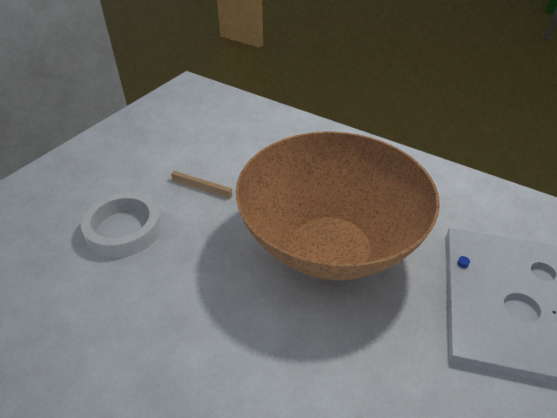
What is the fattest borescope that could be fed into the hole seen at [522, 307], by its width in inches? 1.5in
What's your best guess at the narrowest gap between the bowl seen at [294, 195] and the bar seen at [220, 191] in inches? 3.2in
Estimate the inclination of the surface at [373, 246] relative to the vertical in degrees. 45°
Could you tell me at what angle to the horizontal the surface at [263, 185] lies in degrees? 60°
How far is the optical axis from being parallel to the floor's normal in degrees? 47°
